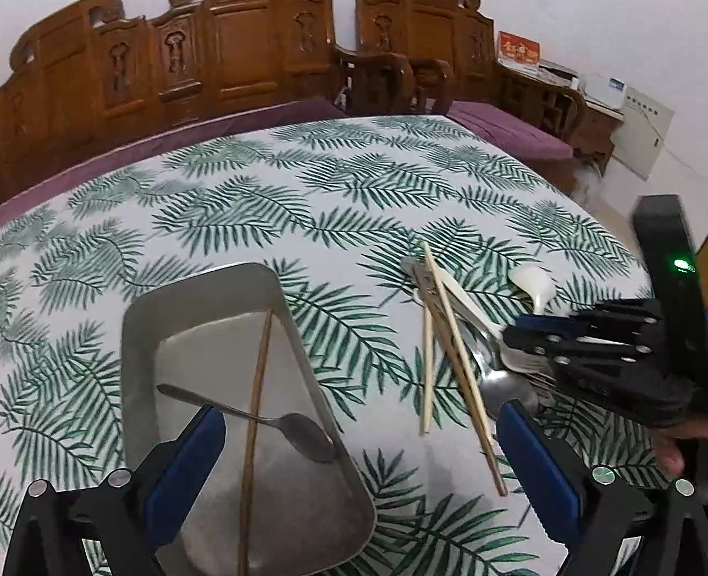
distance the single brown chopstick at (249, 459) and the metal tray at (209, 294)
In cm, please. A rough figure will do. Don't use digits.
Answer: thirteen centimetres
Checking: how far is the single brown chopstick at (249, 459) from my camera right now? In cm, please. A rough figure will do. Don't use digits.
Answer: nineteen centimetres
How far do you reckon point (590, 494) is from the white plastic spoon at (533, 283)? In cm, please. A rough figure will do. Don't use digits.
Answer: twenty-seven centimetres
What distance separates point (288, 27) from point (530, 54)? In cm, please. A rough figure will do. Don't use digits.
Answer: one hundred twenty-two centimetres
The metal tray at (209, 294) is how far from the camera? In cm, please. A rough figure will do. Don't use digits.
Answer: twenty-five centimetres
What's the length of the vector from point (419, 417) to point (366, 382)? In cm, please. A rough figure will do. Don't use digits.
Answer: five centimetres
